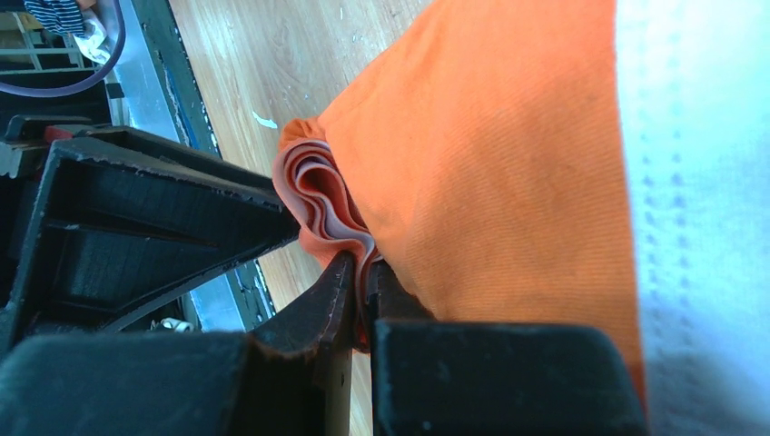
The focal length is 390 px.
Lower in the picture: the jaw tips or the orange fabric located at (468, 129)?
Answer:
the jaw tips
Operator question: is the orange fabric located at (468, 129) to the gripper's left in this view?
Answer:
no
